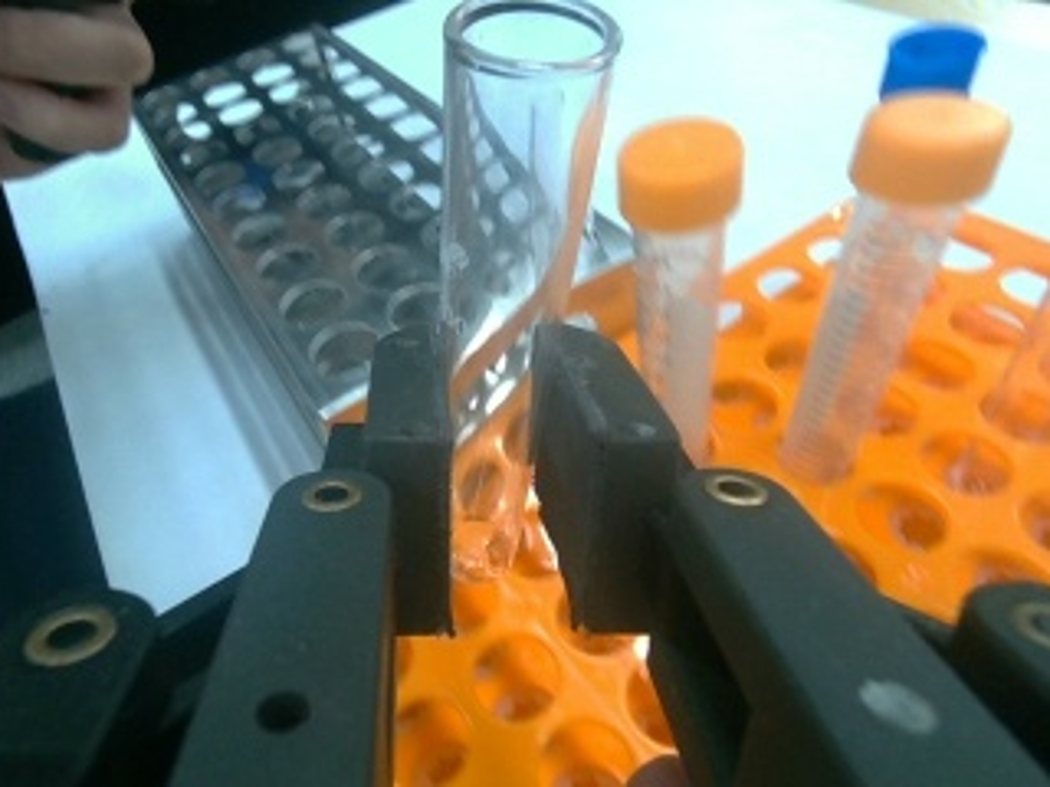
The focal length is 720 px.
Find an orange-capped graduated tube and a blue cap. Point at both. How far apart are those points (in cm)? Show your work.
Orange-capped graduated tube: at (933, 136), depth ~ 11.0 cm
Blue cap: at (933, 50), depth ~ 13.8 cm
Offset across the image ~ 3.3 cm
Depth offset = 13.8 - 11.0 = 2.8 cm
Distance = sqrt(offset across the image**2 + depth offset**2) = sqrt(3.3**2 + 2.8**2) = 4.3 cm
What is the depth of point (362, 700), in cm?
4.9
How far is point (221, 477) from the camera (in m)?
0.260
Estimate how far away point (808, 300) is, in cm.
20.9
